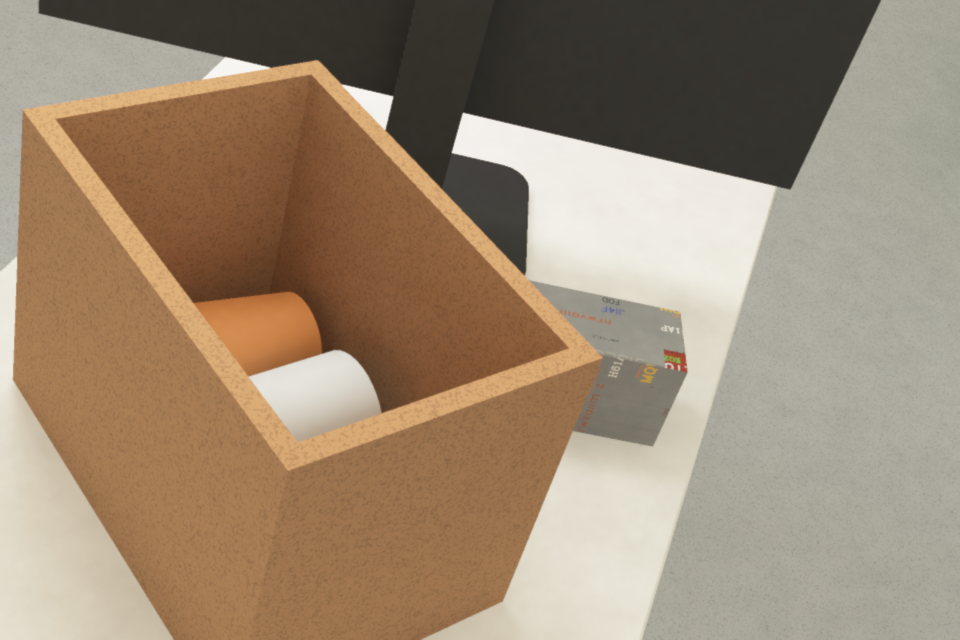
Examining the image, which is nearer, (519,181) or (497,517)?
(497,517)

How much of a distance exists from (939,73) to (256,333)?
9.814 ft

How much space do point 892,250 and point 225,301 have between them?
2.196 metres

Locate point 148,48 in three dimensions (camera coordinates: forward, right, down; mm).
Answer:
(2778, -652, -534)

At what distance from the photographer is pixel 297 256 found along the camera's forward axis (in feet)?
3.230

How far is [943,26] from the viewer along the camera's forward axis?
12.342ft

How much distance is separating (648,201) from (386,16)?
1.106 ft

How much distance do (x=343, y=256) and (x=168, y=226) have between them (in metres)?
0.115

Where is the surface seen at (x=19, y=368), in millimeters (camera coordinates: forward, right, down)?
(933, -304, 32)

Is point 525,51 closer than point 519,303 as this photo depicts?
No

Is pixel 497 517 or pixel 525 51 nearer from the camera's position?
pixel 497 517

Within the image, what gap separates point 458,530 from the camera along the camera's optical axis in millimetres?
805

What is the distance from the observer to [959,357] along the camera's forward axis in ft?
8.741

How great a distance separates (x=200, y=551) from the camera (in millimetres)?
765

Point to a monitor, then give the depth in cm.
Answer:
[545,75], 110.4 cm

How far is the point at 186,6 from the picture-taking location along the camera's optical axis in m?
1.080

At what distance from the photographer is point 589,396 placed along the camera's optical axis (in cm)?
102.0

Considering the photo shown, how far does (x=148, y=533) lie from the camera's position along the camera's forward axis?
0.820m
